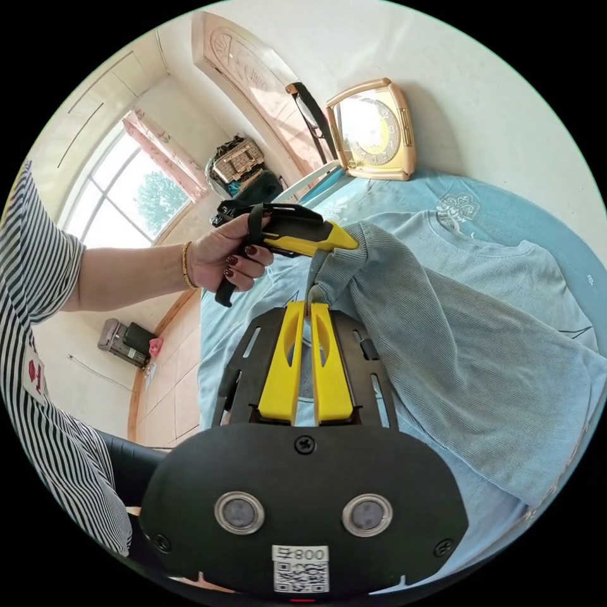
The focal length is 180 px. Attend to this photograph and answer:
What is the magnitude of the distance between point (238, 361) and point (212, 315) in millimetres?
587

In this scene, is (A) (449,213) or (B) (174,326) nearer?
(A) (449,213)

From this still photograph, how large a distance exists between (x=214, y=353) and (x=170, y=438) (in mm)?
1848

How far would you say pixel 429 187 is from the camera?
14.67 inches

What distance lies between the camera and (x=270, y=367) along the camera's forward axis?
0.075 metres

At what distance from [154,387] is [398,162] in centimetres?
345.1

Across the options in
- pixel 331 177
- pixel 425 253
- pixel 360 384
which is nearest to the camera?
pixel 360 384

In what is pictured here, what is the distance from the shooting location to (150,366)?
244.9 centimetres

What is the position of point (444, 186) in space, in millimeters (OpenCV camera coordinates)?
(403, -352, 342)

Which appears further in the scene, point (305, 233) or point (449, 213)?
point (449, 213)

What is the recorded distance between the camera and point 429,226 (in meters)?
0.306

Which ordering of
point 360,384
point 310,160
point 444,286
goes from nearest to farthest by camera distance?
point 360,384, point 444,286, point 310,160

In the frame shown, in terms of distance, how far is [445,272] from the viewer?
0.237 meters

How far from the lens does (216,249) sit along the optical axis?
173 mm

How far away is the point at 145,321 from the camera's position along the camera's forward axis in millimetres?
2814

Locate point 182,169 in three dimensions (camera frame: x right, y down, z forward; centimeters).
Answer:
(-184.7, -212.1, 180.3)

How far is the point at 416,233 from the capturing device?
12.44 inches

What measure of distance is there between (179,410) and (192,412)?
0.939 feet

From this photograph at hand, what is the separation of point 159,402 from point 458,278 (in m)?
2.917

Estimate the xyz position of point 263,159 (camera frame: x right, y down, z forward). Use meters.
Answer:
(-0.479, -1.752, 1.608)

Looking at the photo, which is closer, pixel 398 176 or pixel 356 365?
pixel 356 365

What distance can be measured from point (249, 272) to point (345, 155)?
2.598 ft

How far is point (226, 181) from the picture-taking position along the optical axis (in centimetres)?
165.8
